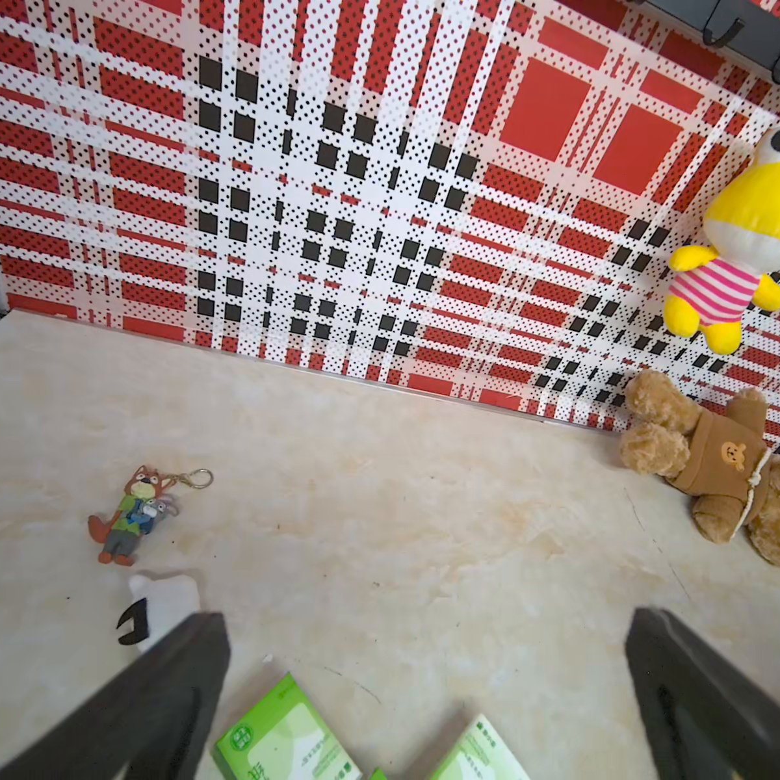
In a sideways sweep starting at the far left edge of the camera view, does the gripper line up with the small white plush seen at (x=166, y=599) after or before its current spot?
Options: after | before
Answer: before
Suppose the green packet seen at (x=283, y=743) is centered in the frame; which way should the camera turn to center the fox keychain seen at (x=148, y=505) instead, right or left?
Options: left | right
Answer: left
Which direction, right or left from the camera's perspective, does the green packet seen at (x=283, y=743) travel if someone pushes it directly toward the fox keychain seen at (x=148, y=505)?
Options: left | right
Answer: left
